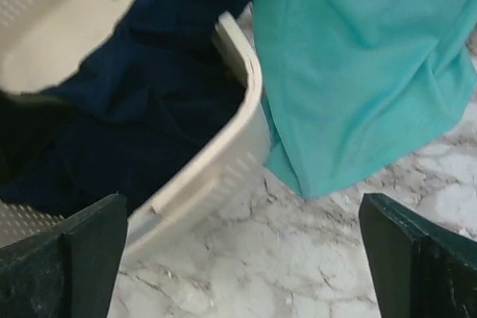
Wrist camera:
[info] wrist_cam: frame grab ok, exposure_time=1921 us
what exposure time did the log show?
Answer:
1921 us
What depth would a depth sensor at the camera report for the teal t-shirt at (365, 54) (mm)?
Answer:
443 mm.
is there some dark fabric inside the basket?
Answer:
yes, there's dark navy fabric in it.
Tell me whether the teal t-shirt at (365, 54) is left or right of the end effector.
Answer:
Right.
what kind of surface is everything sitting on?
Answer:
a white and grey marble-patterned surface
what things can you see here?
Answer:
a pale plastic basket, dark navy cloth, a teal piece of fabric and two dark gripper fingers.
